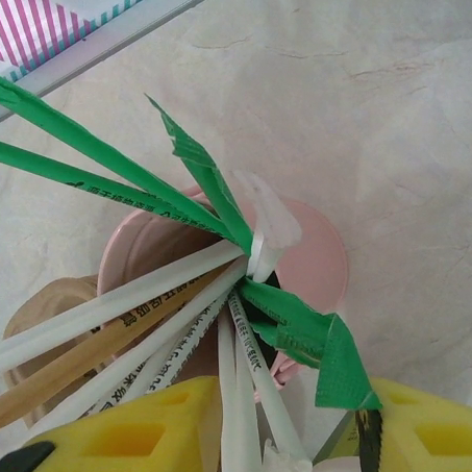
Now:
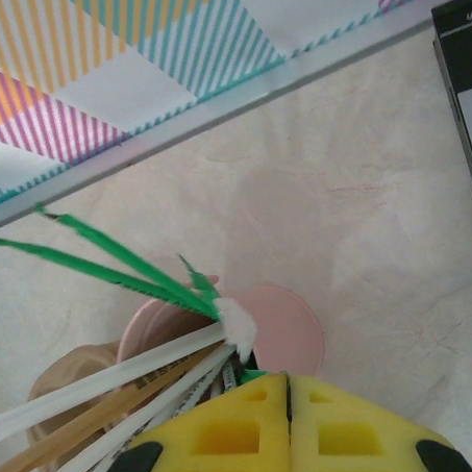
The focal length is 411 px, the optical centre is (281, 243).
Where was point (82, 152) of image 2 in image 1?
[39, 51]
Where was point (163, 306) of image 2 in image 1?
[150, 222]
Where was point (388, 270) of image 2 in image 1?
[427, 172]
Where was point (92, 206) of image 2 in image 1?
hidden
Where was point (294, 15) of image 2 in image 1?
out of view
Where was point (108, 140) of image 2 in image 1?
[69, 33]
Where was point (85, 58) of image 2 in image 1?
out of view
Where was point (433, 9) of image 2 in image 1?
out of view
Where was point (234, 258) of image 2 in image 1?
[235, 169]
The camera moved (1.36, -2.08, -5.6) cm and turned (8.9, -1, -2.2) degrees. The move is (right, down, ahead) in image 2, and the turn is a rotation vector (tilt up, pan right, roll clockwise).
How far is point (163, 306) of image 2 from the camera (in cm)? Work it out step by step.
Match in image 1: (150, 222)
Lens distortion: small
Corrected for the turn = (150, 222) rotated by (-8.9, 1, 2.2) degrees = (157, 281)
Shift in y = 281 - 306 = -25 px
Pixels from centre = 281 - 243 = 38 px
Depth = (focal length × move down - pixels from centre × move ahead) / shift = (411 × (-2.08) - 38 × (-5.6)) / (-25) = (-854.88 - (-212.8)) / (-25) = -642.08 / (-25) = 25.7 cm
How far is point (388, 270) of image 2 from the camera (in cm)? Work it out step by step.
Match in image 1: (427, 172)
Lens distortion: small
Corrected for the turn = (427, 172) rotated by (-8.9, 1, 2.2) degrees = (434, 242)
Shift in x = 434 - 388 = 46 px
Pixels from centre = 434 - 281 = 153 px
Depth = (focal length × move right - pixels from centre × move ahead) / shift = (411 × 1.36 - 153 × (-5.6)) / 46 = (558.96 - (-856.8)) / 46 = 1415.76 / 46 = 30.8 cm
